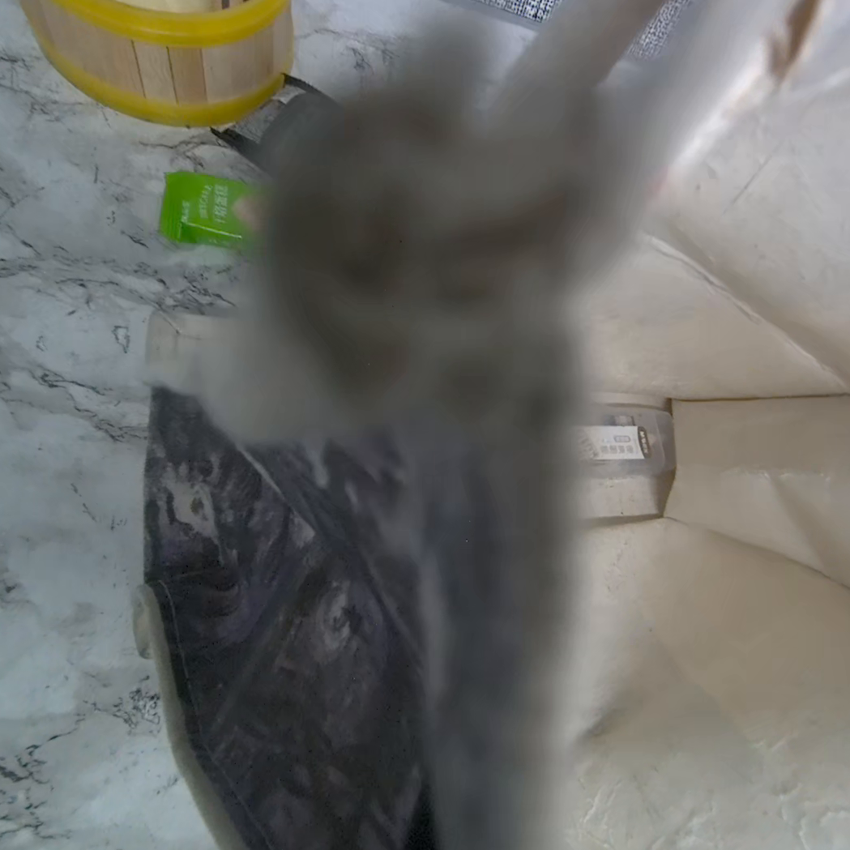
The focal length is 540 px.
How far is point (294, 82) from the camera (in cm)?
36.8
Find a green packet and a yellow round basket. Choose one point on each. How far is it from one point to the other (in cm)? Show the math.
Green packet: at (200, 219), depth ≈ 32.1 cm
Yellow round basket: at (184, 70), depth ≈ 32.1 cm
Offset in the image plane ≈ 8.3 cm
Depth offset = 32.1 − 32.1 = 0.0 cm
Distance = √(offset in the image plane² + depth offset²) = √(8.3² + 0.0²) = 8.3 cm
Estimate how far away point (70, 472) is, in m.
0.273
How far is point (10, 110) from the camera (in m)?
0.320
